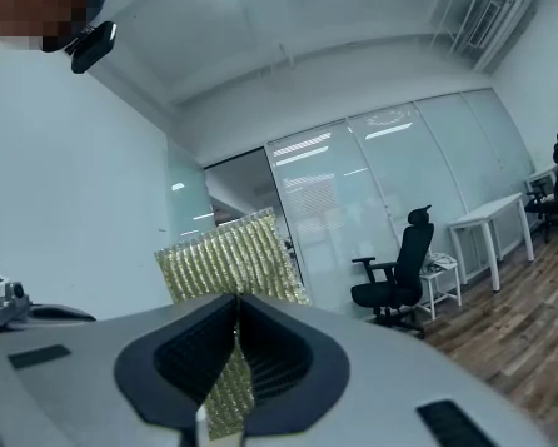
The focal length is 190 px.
What's the camera depth reading for the spot at pixel x=163, y=124 (centimetres)? A rough figure will do. Write numbers in words. -> two hundred thirteen centimetres
Who's closer to the camera, the spot at pixel x=126, y=277 or the spot at pixel x=317, y=128? -> the spot at pixel x=126, y=277
what's the real distance the spot at pixel x=90, y=103 to the spot at pixel x=344, y=215
Use centimetres. A rough figure will do. Write numbers in words. -> two hundred sixty-five centimetres
